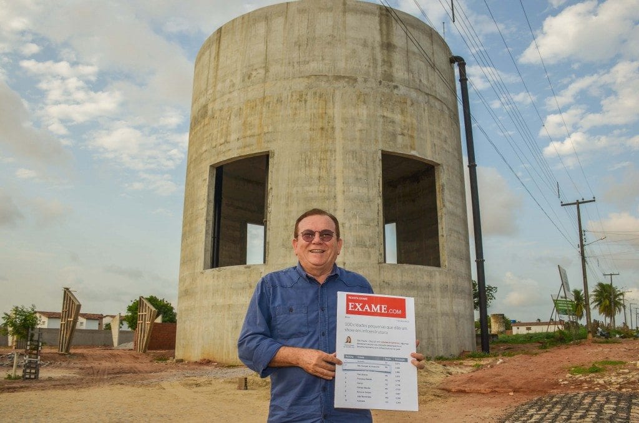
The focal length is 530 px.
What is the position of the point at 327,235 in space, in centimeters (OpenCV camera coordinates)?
(5, 15, 323)

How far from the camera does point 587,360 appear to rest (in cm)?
1286

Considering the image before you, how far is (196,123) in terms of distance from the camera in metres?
20.0

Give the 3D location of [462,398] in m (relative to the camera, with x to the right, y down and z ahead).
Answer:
(2.84, 3.72, 10.52)

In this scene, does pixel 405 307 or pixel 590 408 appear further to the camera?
pixel 590 408

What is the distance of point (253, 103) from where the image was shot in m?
17.9

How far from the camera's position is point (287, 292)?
3.18m

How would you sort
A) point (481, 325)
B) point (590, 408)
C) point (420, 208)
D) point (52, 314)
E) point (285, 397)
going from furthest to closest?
point (52, 314)
point (420, 208)
point (481, 325)
point (590, 408)
point (285, 397)

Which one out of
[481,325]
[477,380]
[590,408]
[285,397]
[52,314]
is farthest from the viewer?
[52,314]

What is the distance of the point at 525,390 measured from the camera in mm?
10781

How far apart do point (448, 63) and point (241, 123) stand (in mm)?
8776

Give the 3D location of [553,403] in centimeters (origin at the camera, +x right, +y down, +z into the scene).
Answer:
(391, 321, 886)

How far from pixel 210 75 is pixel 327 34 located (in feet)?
15.3

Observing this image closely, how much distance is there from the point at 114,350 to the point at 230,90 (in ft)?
62.1

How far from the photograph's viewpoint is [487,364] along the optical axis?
1488 centimetres

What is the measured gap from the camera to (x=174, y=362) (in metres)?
18.2

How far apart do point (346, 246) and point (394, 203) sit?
8.81 metres

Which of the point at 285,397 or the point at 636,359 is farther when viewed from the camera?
the point at 636,359

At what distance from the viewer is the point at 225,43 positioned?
763 inches

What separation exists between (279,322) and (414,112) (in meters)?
15.8

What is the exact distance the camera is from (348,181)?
16531mm

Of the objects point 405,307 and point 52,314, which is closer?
point 405,307

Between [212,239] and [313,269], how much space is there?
1551 cm
